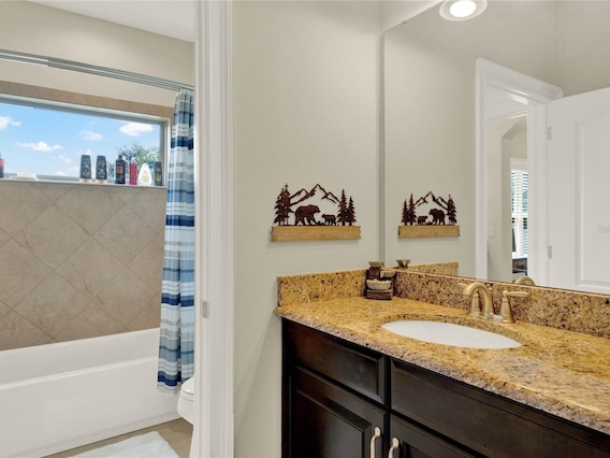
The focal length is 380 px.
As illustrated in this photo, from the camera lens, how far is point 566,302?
1182 mm

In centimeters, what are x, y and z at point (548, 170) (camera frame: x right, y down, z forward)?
(78, -19, 124)

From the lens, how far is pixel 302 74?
1532mm

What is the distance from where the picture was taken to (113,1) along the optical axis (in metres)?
2.57

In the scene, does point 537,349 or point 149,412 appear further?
point 149,412

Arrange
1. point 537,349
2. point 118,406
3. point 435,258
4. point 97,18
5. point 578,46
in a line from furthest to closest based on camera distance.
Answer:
point 97,18, point 118,406, point 435,258, point 578,46, point 537,349

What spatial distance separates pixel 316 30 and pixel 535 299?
1298mm

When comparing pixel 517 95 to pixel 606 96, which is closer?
pixel 606 96

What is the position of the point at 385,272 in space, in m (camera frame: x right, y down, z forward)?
(0.35, 0.19, 1.68)

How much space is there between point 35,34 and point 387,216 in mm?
2726

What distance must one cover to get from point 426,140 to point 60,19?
272cm

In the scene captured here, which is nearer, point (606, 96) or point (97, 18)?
point (606, 96)

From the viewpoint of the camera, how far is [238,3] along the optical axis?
139 cm

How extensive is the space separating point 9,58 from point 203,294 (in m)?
1.94

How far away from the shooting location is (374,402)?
3.71ft

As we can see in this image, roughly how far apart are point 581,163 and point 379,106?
2.81 feet

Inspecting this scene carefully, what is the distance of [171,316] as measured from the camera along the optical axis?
6.75 ft

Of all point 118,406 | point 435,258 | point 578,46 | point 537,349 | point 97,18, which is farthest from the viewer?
point 97,18

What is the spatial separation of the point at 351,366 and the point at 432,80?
49.3 inches

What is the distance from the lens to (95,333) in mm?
2829

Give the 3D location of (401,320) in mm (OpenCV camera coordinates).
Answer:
(349, 334, 1394)

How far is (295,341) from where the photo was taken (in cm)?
144

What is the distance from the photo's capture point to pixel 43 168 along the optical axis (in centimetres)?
275
